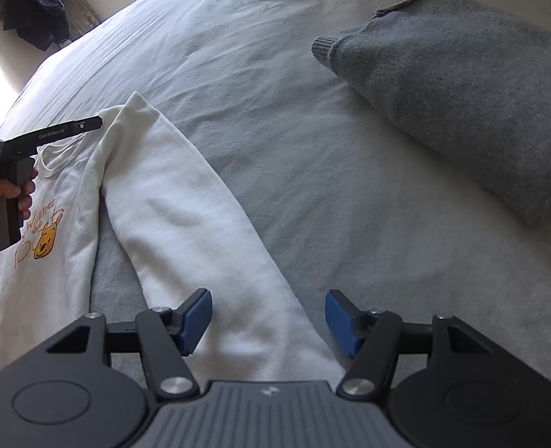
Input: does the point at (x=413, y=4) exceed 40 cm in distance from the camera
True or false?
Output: false
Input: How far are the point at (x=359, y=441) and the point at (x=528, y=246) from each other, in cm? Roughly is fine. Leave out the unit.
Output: 15
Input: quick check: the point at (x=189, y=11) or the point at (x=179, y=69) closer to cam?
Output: point at (x=179, y=69)
